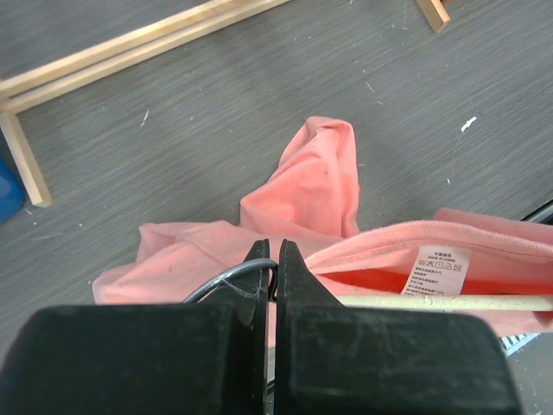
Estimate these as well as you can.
the surface at [287, 161] / the surface at [239, 196] distance (mm) = 78
camera-to-surface at [276, 115] distance (mm) = 462
depth to the surface at [108, 113] (mm) = 446
distant one of the surface at [474, 73], the surface at [287, 161] = surface at [474, 73]
